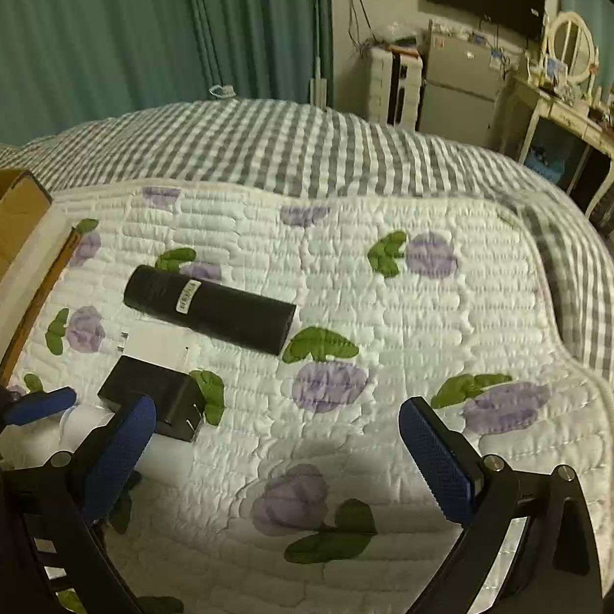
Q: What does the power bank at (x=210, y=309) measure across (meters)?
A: Around 0.040 m, I'd say.
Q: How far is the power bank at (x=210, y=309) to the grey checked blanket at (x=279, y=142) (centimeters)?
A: 20.3 cm or so.
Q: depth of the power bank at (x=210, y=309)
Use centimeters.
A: Somewhere near 22.3 cm.
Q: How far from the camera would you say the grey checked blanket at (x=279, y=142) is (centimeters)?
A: About 29.5 cm from the camera.
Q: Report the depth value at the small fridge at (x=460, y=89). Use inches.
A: It's roughly 39.7 in from the lens.
